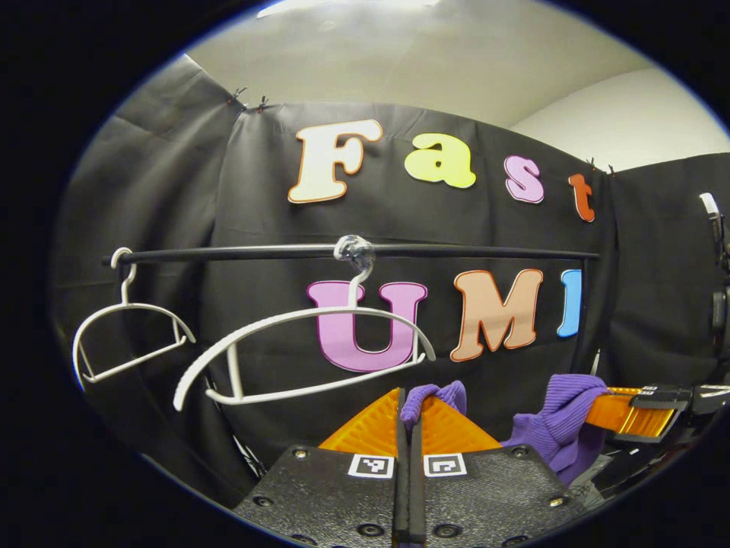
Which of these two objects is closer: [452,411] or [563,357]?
[452,411]

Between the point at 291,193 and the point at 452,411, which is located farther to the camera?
the point at 291,193

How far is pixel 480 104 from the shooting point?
1210mm

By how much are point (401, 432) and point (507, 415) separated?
2.717 feet

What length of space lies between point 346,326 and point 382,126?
695 millimetres

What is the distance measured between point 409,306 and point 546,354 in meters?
0.52

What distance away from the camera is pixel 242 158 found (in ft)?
2.04

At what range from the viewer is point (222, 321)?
1.884ft

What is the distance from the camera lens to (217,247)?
9.86 inches

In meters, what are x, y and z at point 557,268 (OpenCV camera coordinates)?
(0.624, -0.026, 0.612)

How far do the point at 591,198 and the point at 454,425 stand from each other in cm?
111.5

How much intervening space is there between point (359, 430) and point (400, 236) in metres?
0.58

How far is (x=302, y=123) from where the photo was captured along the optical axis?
25.48 inches

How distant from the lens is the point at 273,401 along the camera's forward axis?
22.50 inches

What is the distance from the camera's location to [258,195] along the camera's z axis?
0.63m

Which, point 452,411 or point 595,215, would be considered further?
point 595,215

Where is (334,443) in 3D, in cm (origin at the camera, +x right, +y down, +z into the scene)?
(-1.7, 7.8, 7.7)

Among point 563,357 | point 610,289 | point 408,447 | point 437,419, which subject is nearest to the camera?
point 408,447

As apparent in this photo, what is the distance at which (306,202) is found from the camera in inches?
24.88

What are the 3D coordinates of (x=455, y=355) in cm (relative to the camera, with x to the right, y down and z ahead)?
(24.0, 25.5, 59.3)

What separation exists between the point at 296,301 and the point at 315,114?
689 mm

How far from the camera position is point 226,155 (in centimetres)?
60.0

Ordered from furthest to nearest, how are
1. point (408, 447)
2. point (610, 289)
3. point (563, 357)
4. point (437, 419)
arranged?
point (563, 357), point (610, 289), point (437, 419), point (408, 447)
